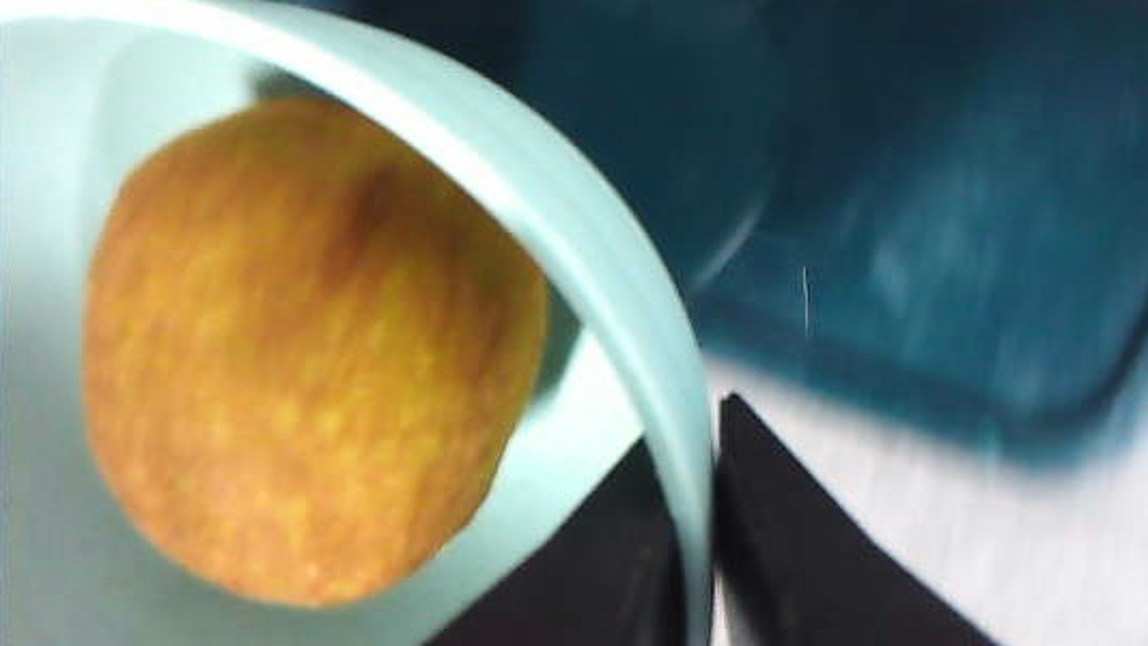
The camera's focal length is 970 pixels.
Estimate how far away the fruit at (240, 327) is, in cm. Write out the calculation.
True span ≈ 5.4 cm
Edge pixels: (93, 263), (505, 443)
Span in pixels = √((505 - 93)² + (443 - 263)²) = 450 px
Distance from the camera = focal length · true span / span in pixels = 970 · 5.4 / 450 = 11.6 cm
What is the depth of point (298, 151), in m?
0.120
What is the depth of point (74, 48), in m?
0.111
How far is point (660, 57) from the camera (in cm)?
18.8
